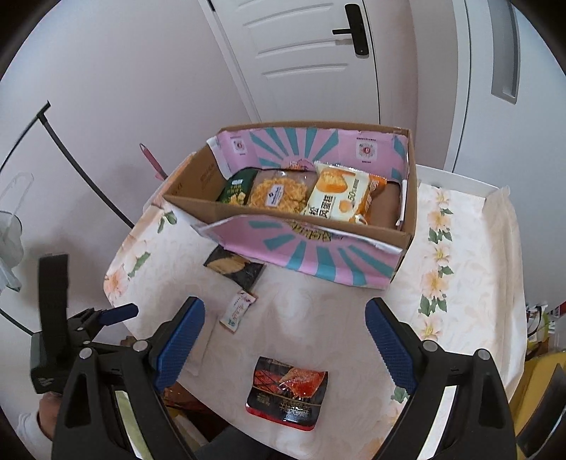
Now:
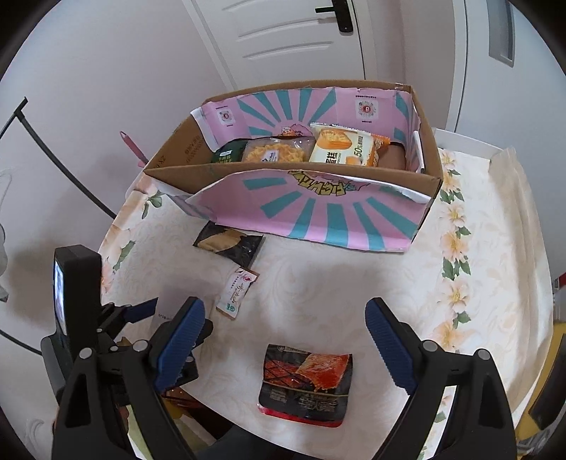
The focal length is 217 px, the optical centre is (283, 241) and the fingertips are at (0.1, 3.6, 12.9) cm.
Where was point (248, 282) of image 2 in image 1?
[248, 303]
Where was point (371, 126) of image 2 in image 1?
[369, 167]
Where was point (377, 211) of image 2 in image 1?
[358, 256]
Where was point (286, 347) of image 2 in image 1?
[273, 360]
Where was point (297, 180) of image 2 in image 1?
[291, 226]
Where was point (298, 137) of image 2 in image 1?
[304, 172]
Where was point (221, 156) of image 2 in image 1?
[233, 184]
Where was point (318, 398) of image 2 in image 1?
[295, 404]
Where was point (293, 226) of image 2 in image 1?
[289, 259]
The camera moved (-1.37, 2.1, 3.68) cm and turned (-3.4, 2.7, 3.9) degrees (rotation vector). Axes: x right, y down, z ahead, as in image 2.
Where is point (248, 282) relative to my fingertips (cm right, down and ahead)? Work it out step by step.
In image 1: (248, 303)
Lens distortion: too large to triangulate
Estimated depth ≈ 22.4 cm
Right of the camera = (x - centre x) * depth / focal length = (248 - 283) * 22.4 / 217 = -3.6 cm
Down from the camera = (y - centre y) * depth / focal length = (282 - 241) * 22.4 / 217 = 4.2 cm
From the fingertips = (right, down, depth) - fingertips = (-3.6, 4.2, 22.4) - (0.1, 3.6, 12.9) = (-3.7, 0.6, 9.5) cm
Would closing now pinch that exact spot? no
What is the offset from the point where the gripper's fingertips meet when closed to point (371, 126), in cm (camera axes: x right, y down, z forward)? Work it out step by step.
In image 1: (369, 167)
Lens distortion: too large to triangulate
Estimated depth ≈ 24.3 cm
Right of the camera ≈ 11.7 cm
Down from the camera ≈ -15.3 cm
From the fingertips = (right, down, depth) - fingertips = (11.7, -15.3, 24.3) - (0.1, 3.6, 12.9) = (11.6, -18.9, 11.4) cm
Would closing now pinch that exact spot? no
